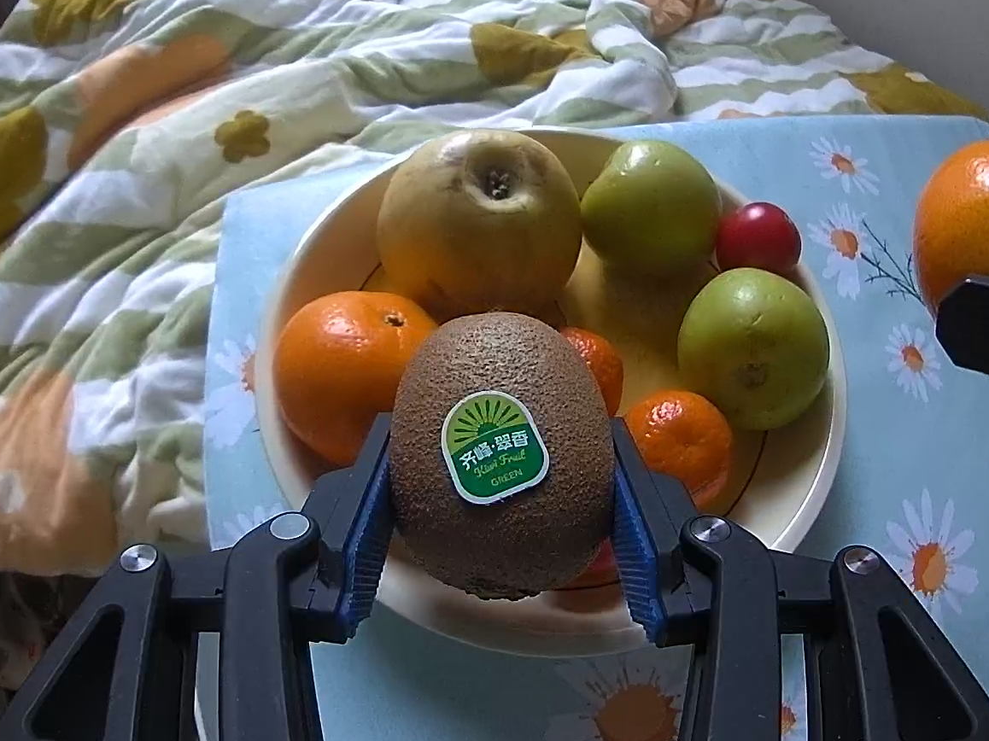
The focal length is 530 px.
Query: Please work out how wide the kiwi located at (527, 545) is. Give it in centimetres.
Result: 4.3 cm, roughly.
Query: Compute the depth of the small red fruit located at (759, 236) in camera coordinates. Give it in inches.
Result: It's 6.6 in away.
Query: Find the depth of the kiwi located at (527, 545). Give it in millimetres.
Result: 87 mm or so.
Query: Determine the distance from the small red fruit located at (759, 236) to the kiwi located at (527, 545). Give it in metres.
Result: About 0.134 m, straight-line.
